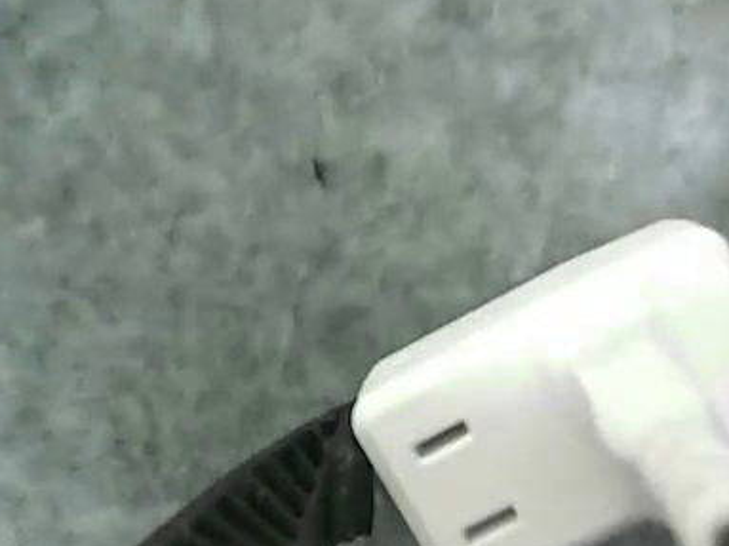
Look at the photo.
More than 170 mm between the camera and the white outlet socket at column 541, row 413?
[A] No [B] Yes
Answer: [A] No
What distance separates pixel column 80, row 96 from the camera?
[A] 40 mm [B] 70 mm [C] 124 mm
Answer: [C] 124 mm
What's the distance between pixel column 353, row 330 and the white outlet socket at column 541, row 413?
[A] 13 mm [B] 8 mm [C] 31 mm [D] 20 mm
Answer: [C] 31 mm
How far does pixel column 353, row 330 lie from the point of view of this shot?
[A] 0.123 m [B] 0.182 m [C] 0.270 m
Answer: [A] 0.123 m
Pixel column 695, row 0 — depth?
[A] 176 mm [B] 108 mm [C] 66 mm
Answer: [B] 108 mm
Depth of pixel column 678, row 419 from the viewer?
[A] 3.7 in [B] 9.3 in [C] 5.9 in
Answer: [A] 3.7 in
